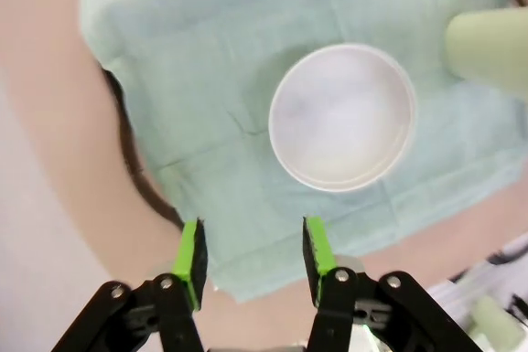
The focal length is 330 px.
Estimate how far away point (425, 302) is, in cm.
8.8
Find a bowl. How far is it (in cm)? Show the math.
Pixel: (342, 117)
Endpoints: (342, 44), (342, 192)
Size in pixels = 192 - 44 = 148 px
Actual size: about 12.3 cm
Distance = focal length * actual size / size in pixels = 330 * 12.3 / 148 = 27.4 cm
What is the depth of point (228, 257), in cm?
31.6
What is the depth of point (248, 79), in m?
0.276
